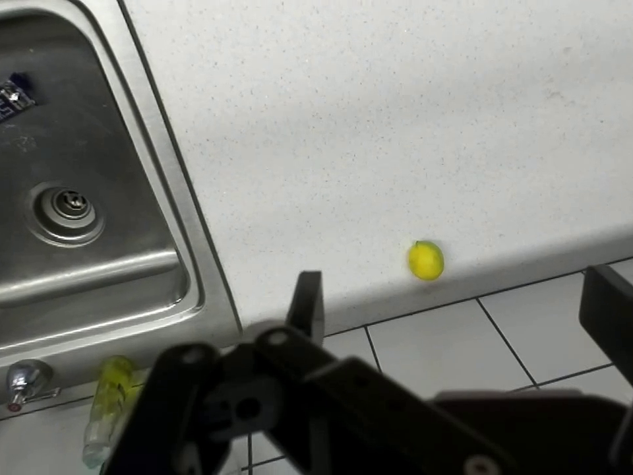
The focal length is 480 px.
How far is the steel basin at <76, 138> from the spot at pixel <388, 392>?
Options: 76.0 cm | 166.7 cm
76.0 cm
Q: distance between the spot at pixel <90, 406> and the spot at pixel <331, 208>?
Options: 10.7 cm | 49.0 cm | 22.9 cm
49.0 cm
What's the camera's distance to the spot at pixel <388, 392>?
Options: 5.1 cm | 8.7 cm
8.7 cm
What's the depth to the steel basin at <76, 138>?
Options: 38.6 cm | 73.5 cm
73.5 cm
